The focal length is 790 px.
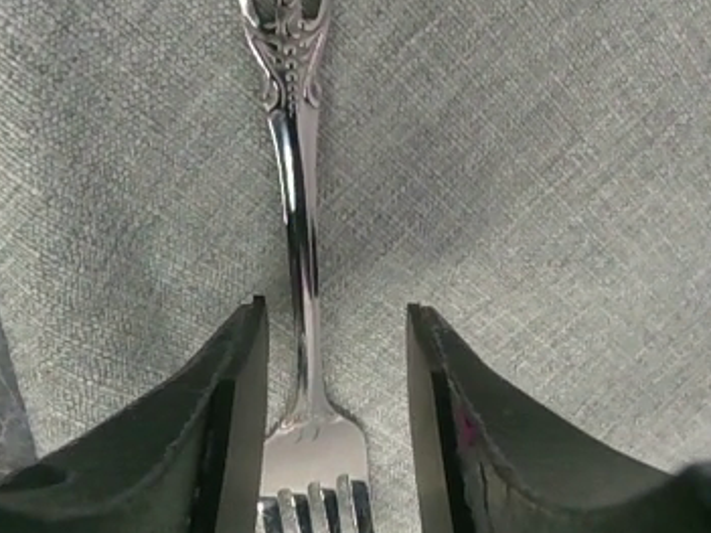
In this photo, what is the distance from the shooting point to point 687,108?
0.529 ft

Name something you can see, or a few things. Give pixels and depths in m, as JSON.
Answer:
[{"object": "grey-green napkin", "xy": [675, 29], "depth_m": 0.149}]

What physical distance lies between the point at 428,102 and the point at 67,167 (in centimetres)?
6.4

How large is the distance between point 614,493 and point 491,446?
17 millimetres

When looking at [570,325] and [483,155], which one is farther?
[570,325]

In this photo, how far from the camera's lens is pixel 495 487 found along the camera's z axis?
7.1 cm

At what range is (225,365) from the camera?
11.1 cm

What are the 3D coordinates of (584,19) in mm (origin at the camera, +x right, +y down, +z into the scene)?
(42, -45, 142)

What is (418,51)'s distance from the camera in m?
0.136

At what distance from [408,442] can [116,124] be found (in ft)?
0.353

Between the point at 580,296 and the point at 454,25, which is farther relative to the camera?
the point at 580,296

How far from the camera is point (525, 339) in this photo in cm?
18.7

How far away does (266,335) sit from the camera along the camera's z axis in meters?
0.142

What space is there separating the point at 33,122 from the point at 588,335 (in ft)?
0.438

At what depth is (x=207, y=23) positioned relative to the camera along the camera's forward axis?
0.403ft

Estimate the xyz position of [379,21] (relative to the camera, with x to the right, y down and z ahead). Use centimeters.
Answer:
(0.4, -4.1, 13.1)

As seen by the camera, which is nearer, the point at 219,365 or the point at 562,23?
the point at 219,365

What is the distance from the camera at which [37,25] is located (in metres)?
0.115
